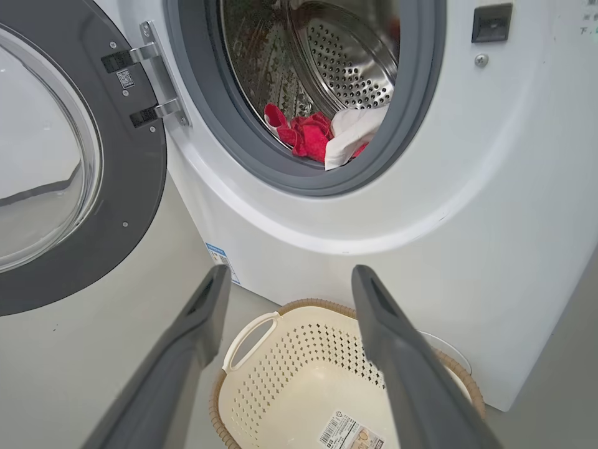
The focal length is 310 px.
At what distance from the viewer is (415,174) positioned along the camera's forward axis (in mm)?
308

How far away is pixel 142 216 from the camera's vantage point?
47.8cm

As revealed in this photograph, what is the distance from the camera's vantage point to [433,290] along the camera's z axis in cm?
35.6

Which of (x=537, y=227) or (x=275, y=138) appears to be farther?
(x=275, y=138)

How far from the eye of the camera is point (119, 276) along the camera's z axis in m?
0.885

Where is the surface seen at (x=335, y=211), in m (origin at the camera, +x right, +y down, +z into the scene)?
(0.048, -0.016, 0.406)

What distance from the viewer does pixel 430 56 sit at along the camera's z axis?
0.782 ft

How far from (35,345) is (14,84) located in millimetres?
719

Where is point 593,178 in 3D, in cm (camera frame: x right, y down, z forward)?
(19.8, -3.1, 20.8)

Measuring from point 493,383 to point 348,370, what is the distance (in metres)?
0.204

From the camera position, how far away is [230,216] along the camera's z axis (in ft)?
1.769

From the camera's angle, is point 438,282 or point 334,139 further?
point 334,139

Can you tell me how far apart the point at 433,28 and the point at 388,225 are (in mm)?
198

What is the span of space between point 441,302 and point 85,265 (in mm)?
498

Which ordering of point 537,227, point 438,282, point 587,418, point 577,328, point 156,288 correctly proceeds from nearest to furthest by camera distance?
point 537,227, point 438,282, point 587,418, point 577,328, point 156,288

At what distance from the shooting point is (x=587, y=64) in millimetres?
178

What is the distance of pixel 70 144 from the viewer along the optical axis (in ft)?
1.249

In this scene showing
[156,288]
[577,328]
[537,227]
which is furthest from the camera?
[156,288]

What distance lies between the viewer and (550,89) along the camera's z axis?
0.637 feet

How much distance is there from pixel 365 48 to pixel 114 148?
1.633ft

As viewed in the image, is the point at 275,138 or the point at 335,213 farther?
the point at 275,138

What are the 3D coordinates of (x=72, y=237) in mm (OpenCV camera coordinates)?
(-327, 20, 415)

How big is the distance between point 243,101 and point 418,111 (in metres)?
0.300
